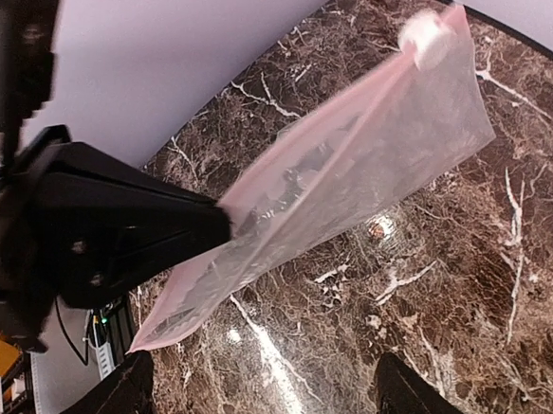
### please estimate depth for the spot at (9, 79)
The range from the camera to the spot at (9, 79) is 0.075 m.

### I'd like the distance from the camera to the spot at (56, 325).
As far as I can tell, the spot at (56, 325) is 0.610 m from the camera.

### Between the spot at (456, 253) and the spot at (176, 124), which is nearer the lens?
Measured from the camera, the closer of the spot at (176, 124) and the spot at (456, 253) is the spot at (456, 253).

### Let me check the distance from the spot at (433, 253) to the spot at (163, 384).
From the spot at (433, 253) to the spot at (163, 384) it is 0.385 m.

